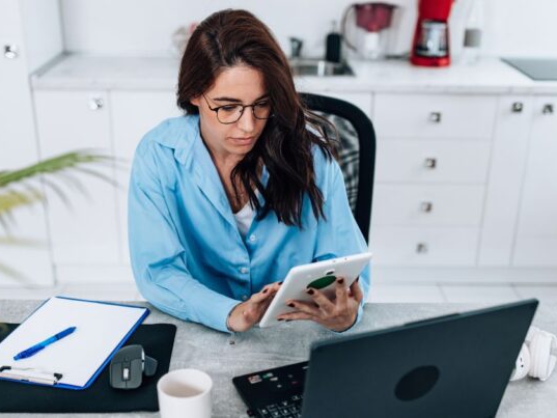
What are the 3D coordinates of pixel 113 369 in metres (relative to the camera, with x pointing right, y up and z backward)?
(-0.27, -0.27, -1.18)

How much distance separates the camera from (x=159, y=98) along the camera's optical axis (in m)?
2.69

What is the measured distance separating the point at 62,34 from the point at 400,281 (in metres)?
1.82

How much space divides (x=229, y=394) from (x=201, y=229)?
1.52 feet

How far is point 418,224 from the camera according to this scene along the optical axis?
2.91m

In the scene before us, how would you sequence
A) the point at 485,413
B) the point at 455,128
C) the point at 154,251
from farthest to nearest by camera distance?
the point at 455,128 > the point at 154,251 > the point at 485,413

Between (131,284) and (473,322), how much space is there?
2.25m

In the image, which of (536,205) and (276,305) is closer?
(276,305)

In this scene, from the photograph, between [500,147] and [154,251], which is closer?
[154,251]

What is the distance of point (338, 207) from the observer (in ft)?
5.17

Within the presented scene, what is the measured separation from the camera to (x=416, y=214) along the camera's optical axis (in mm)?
2887

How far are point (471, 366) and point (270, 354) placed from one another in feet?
1.35

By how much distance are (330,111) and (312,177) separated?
0.23 m

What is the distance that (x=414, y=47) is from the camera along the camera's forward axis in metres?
3.01

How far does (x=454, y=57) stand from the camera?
10.3 ft

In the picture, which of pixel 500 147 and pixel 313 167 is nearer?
pixel 313 167

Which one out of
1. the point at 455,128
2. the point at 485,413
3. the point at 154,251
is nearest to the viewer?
the point at 485,413

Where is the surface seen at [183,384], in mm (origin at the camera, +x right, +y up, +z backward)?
(-142, -261, -1050)

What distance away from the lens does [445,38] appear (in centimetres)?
294

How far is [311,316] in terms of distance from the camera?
1.29 meters

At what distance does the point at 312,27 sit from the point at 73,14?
3.43 ft

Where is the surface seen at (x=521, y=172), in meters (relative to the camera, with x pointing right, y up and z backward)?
(0.97, 0.15, -2.82)

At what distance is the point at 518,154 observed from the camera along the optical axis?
278cm
